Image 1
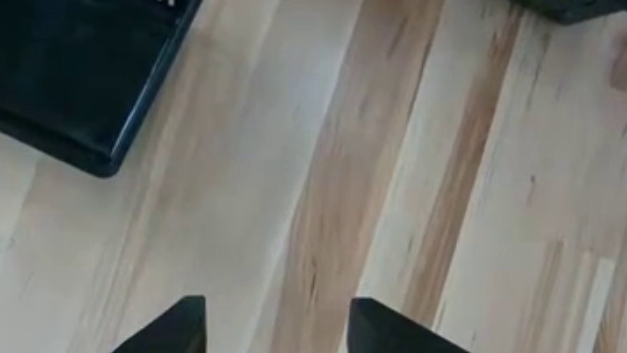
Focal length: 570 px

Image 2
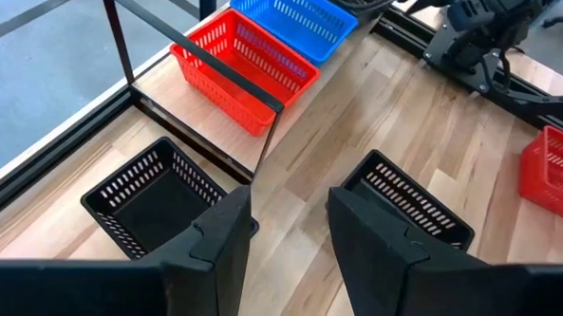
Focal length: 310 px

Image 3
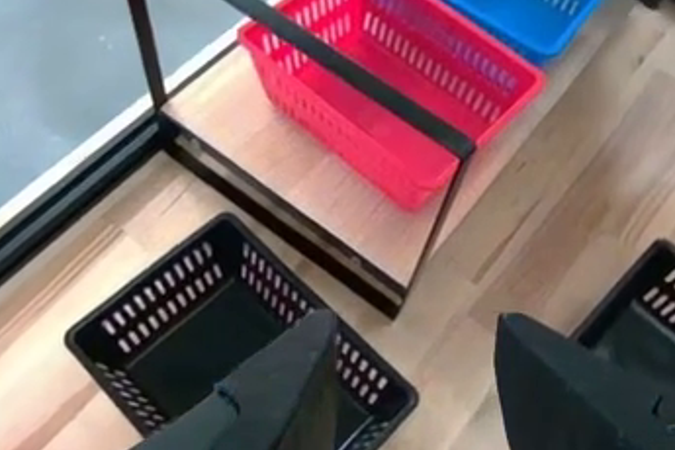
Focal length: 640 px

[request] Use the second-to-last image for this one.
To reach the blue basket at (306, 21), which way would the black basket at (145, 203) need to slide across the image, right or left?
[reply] right
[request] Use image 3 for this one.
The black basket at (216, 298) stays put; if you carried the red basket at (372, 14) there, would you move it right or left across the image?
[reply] left
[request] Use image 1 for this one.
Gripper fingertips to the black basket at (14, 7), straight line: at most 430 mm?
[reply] yes
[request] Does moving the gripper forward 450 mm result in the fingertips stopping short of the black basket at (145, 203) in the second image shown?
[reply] no
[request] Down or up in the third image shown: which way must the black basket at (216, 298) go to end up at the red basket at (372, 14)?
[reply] up
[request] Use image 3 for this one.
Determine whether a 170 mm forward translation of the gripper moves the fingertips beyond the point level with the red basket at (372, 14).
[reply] no
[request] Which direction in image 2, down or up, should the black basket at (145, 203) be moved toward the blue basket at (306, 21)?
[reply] up
